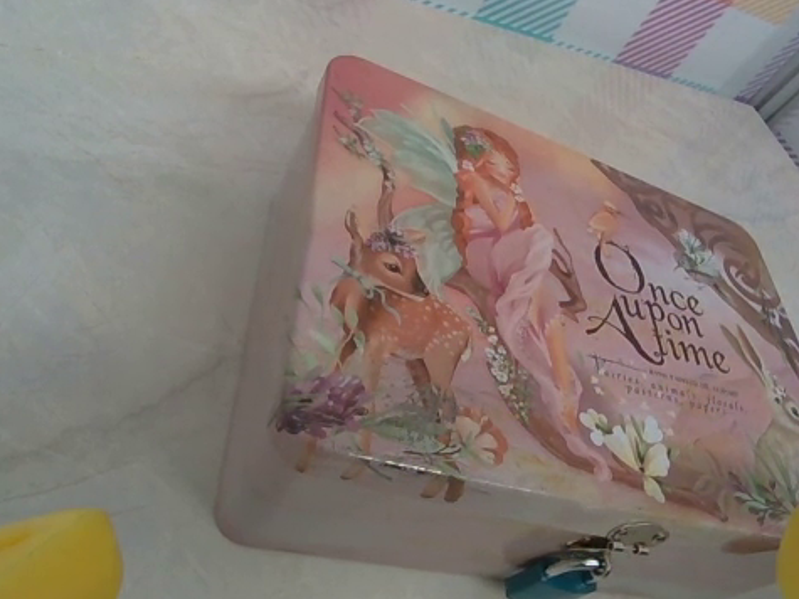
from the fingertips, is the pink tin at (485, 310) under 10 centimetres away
No

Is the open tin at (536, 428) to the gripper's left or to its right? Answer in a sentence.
I'd need a view that shows the open tin, and this one doesn't.

